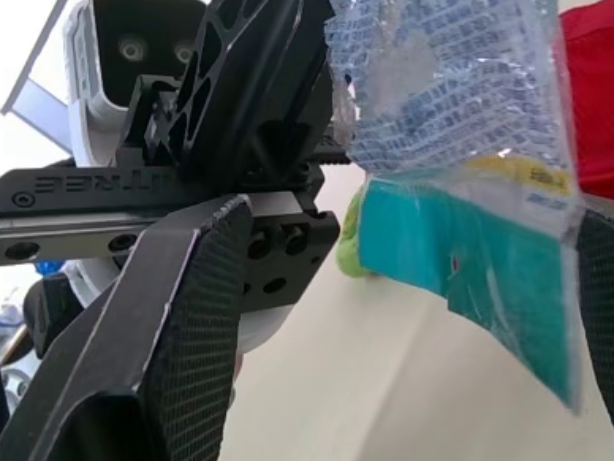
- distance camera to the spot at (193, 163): 5.0 inches
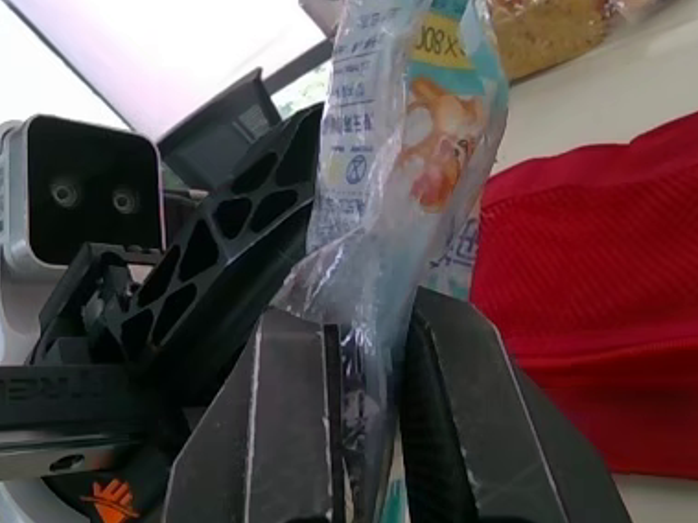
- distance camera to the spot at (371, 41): 3.8 inches
